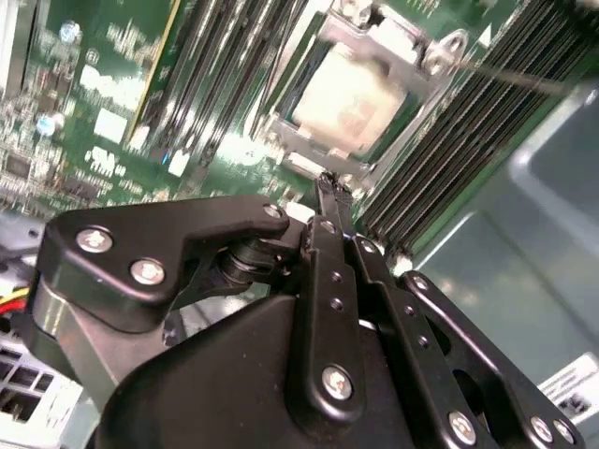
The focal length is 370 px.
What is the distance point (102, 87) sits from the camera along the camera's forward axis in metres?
0.172

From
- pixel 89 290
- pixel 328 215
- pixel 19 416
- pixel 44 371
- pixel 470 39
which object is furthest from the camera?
pixel 44 371

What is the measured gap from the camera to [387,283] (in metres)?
0.109

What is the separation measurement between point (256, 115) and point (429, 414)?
0.487 ft

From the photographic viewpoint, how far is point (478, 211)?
0.201 metres

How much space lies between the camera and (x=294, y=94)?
173 mm

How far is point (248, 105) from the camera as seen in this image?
0.176 m

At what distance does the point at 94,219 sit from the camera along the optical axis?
0.243ft

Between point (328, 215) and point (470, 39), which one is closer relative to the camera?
point (328, 215)

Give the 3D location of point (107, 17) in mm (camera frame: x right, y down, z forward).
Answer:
(-82, -88, 156)

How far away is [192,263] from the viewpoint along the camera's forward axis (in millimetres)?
96

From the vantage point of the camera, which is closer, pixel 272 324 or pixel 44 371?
pixel 272 324

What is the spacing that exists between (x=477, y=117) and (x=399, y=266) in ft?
0.292

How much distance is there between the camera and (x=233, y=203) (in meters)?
0.108

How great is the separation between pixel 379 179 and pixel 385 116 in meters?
0.036

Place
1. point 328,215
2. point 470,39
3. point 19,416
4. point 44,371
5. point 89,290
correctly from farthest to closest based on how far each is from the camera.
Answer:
point 44,371, point 19,416, point 470,39, point 328,215, point 89,290

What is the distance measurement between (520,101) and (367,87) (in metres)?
0.078

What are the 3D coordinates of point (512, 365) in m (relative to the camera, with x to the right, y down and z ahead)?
(0.057, 0.038, 0.098)

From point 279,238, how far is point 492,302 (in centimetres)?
11.5

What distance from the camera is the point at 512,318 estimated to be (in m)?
0.157

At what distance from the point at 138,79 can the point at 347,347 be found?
0.158 m

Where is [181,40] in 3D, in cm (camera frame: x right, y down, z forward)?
(-4.8, -7.5, 15.1)
